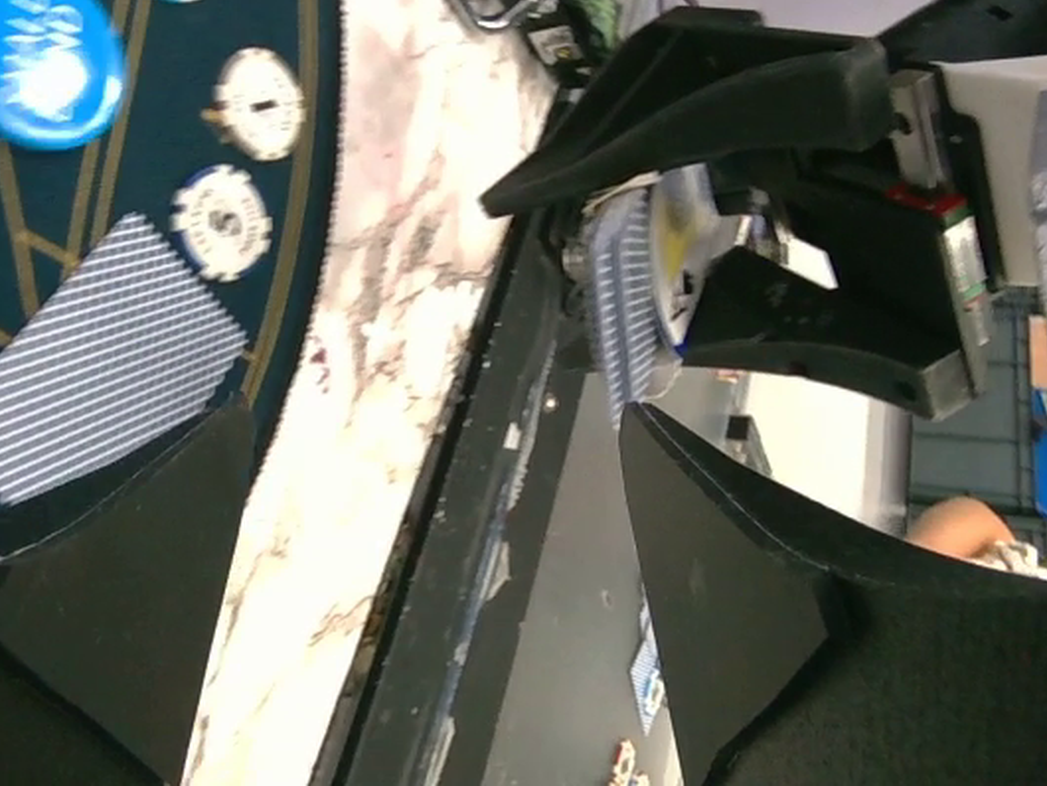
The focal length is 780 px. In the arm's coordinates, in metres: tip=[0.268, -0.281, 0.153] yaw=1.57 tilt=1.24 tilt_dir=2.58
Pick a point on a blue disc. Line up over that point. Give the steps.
Blue disc: at (30, 54)
Where the gripper would land: (54, 401)
Gap right in the picture ≈ -0.015 m
Gap up in the picture ≈ 0.095 m
Picture right, in the arm's axes = (cos(yaw), sin(yaw)) = (cos(1.57), sin(1.57)) = (0.001, 1.000)
Picture up, in the arm's axes = (-sin(yaw), cos(yaw)) = (-1.000, 0.001)
Move = gap right · picture right + gap up · picture up = -0.015 · (0.001, 1.000) + 0.095 · (-1.000, 0.001) = (-0.095, -0.015) m
New position = tip + move = (0.268, -0.281) + (-0.095, -0.015) = (0.173, -0.296) m
Distance to move = √((-0.095)² + (-0.015)²) = 0.096 m
Lined up to begin with (within 0.02 m)? 0.096 ≥ 0.02, so no
